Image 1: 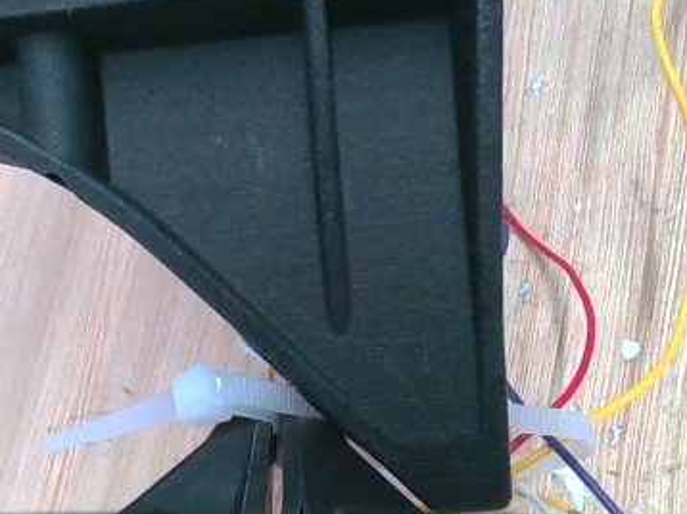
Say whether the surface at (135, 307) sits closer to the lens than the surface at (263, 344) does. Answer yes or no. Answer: No.
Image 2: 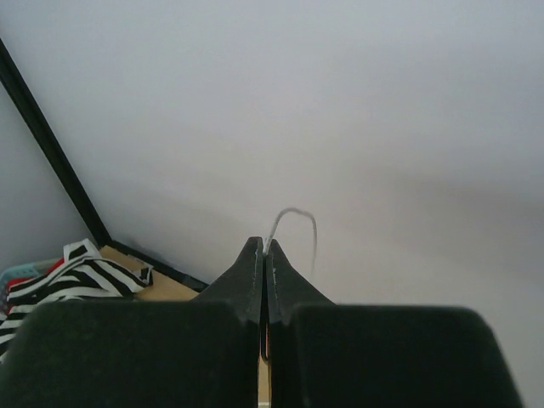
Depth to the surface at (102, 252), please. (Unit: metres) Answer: 0.912
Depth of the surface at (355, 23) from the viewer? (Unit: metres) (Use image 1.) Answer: 0.111
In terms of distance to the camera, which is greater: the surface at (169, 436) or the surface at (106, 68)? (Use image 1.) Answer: surface at (169, 436)
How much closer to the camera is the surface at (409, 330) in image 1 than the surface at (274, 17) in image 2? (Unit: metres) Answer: 0.210
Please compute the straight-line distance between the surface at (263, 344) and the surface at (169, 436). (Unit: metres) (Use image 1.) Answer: 0.183
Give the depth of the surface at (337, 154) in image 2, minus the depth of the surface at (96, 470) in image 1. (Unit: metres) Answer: 0.085
